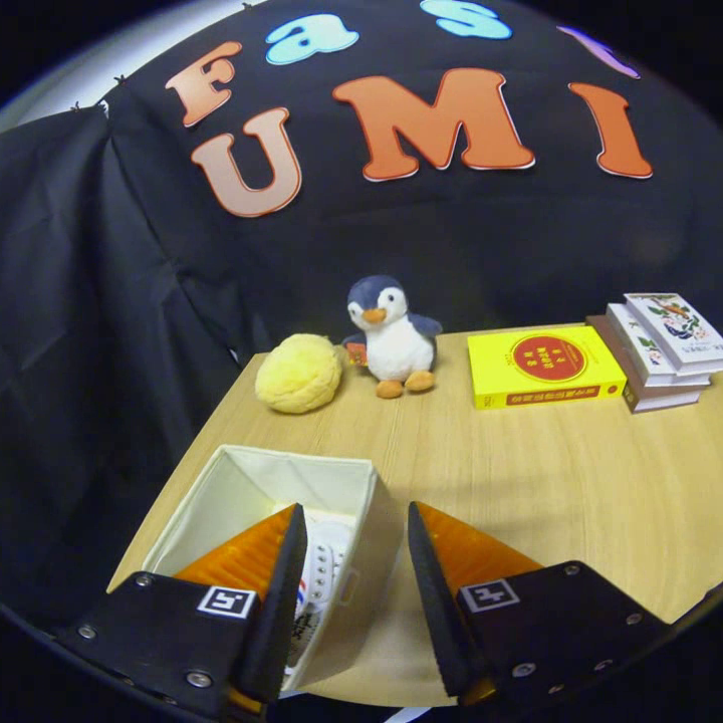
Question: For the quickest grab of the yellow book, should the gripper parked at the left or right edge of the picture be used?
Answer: right

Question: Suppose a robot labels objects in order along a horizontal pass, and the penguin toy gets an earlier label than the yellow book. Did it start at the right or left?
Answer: left

